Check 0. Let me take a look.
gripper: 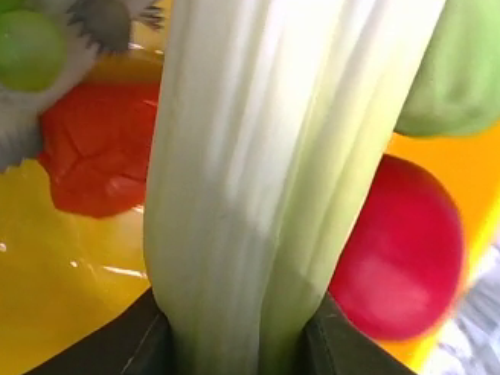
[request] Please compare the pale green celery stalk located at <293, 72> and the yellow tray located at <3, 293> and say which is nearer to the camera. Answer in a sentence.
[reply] Between the pale green celery stalk located at <293, 72> and the yellow tray located at <3, 293>, the one that comes first in depth is the pale green celery stalk.
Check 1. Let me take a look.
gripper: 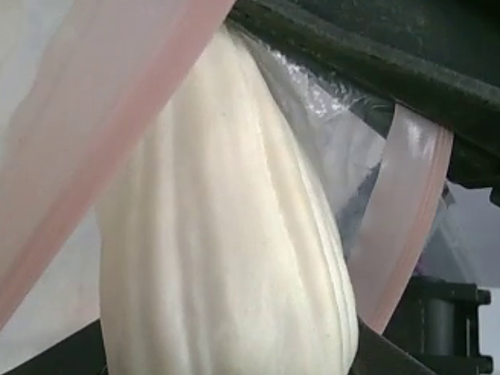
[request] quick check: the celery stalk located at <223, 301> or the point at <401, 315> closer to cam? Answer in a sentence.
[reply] In the depth comparison of the celery stalk located at <223, 301> and the point at <401, 315>, the closer one is the celery stalk located at <223, 301>.
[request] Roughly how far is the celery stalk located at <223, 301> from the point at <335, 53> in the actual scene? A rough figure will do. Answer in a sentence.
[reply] The celery stalk located at <223, 301> and the point at <335, 53> sit about 5 centimetres from each other.
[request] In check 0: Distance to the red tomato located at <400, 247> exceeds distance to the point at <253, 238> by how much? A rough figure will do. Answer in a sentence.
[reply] The difference in camera distance, the red tomato located at <400, 247> minus the point at <253, 238>, is 9 centimetres.
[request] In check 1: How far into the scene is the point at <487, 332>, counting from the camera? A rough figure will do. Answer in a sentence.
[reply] The point at <487, 332> has a depth from the camera of 39 centimetres.
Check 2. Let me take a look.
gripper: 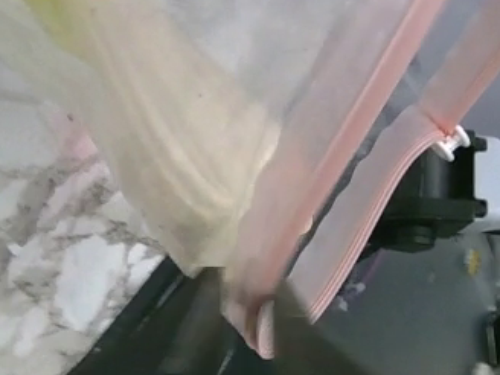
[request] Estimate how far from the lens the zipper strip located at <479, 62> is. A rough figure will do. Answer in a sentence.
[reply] As far as I can tell, the zipper strip located at <479, 62> is 16 centimetres from the camera.
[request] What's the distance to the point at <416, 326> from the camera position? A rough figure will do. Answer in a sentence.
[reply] The point at <416, 326> lies at roughly 67 centimetres from the camera.
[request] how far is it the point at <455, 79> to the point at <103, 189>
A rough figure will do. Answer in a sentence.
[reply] distance from the point at <455, 79> to the point at <103, 189> is roughly 24 centimetres
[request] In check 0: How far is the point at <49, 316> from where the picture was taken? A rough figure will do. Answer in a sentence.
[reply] As far as I can tell, the point at <49, 316> is 22 centimetres from the camera.
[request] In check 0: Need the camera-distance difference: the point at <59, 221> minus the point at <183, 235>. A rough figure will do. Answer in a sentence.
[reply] The camera's distance to the point at <59, 221> is greater than its distance to the point at <183, 235> by 11 centimetres.
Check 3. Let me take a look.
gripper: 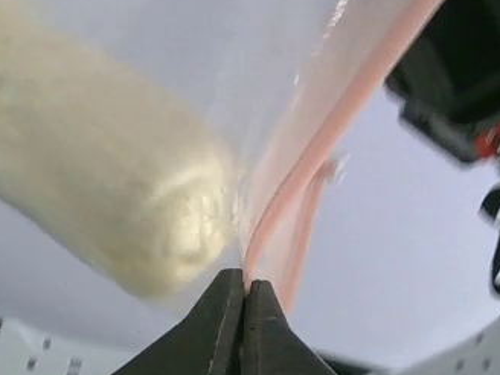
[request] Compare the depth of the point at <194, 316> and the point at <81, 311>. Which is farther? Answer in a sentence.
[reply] Of the point at <194, 316> and the point at <81, 311>, the camera is farther from the point at <81, 311>.
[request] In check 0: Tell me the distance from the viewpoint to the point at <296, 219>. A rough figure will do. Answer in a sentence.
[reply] The point at <296, 219> lies at roughly 10 centimetres from the camera.
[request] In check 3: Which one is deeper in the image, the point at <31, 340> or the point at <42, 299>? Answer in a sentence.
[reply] Comparing the point at <31, 340> and the point at <42, 299>, the more distant object is the point at <42, 299>.
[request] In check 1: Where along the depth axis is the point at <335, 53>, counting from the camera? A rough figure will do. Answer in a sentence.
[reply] The range from the camera to the point at <335, 53> is 11 centimetres.
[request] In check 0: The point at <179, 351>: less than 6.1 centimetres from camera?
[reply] Nope.
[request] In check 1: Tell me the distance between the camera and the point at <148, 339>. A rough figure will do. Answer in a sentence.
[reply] The point at <148, 339> sits 8 centimetres from the camera.
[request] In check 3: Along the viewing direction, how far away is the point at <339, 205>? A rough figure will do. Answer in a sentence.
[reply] The depth of the point at <339, 205> is 77 centimetres.
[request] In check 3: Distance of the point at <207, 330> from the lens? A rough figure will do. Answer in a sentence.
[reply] The range from the camera to the point at <207, 330> is 10 centimetres.
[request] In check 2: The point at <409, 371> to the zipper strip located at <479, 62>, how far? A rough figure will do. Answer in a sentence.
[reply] The actual distance between the point at <409, 371> and the zipper strip located at <479, 62> is close to 55 centimetres.
